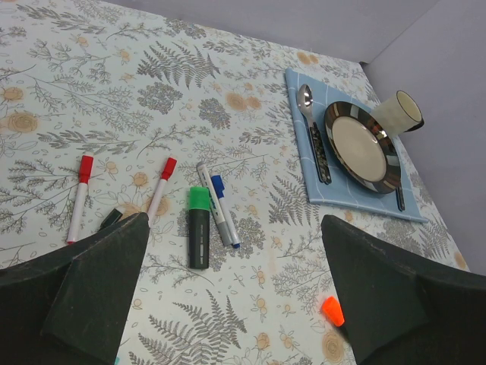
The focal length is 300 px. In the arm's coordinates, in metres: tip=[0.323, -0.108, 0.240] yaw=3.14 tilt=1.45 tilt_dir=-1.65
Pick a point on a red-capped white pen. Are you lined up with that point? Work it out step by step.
Red-capped white pen: at (86, 160)
Where the gripper would land if lowered vertically: (132, 296)
Error right in the image: about -0.080 m
Error up in the image: about 0.137 m
Image right, in the arm's axes = (cos(yaw), sin(yaw)) = (cos(3.14), sin(3.14)) = (-1.000, 0.002)
Image up, in the arm's axes = (-sin(yaw), cos(yaw)) = (-0.002, -1.000)
Move = error right * image right + error up * image up = -0.080 * (-1.000, 0.002) + 0.137 * (-0.002, -1.000) = (0.080, -0.137) m
Goal = tip + move = (0.323, -0.108) + (0.080, -0.137) = (0.403, -0.245) m
Length of the move = sqrt(0.080^2 + (-0.137)^2) = 0.159 m
Lined up (within 0.02 m)? 0.159 >= 0.02, so no
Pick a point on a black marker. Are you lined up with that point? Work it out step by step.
Black marker: at (198, 194)
Where the gripper would land if lowered vertically: (132, 296)
Error right in the image: about 0.057 m
Error up in the image: about 0.129 m
Image right, in the arm's axes = (cos(yaw), sin(yaw)) = (cos(3.14), sin(3.14)) = (-1.000, 0.002)
Image up, in the arm's axes = (-sin(yaw), cos(yaw)) = (-0.002, -1.000)
Move = error right * image right + error up * image up = 0.057 * (-1.000, 0.002) + 0.129 * (-0.002, -1.000) = (-0.057, -0.129) m
Goal = tip + move = (0.323, -0.108) + (-0.057, -0.129) = (0.266, -0.237) m
Length of the move = sqrt((-0.057)^2 + (-0.129)^2) = 0.141 m
Lined up (within 0.02 m)? 0.141 >= 0.02, so no
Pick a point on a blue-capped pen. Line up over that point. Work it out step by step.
Blue-capped pen: at (216, 179)
Where the gripper would land if lowered vertically: (132, 296)
Error right in the image: about 0.083 m
Error up in the image: about 0.162 m
Image right, in the arm's axes = (cos(yaw), sin(yaw)) = (cos(3.14), sin(3.14)) = (-1.000, 0.002)
Image up, in the arm's axes = (-sin(yaw), cos(yaw)) = (-0.002, -1.000)
Move = error right * image right + error up * image up = 0.083 * (-1.000, 0.002) + 0.162 * (-0.002, -1.000) = (-0.083, -0.162) m
Goal = tip + move = (0.323, -0.108) + (-0.083, -0.162) = (0.240, -0.270) m
Length of the move = sqrt((-0.083)^2 + (-0.162)^2) = 0.182 m
Lined up already (within 0.02 m)? 0.182 >= 0.02, so no
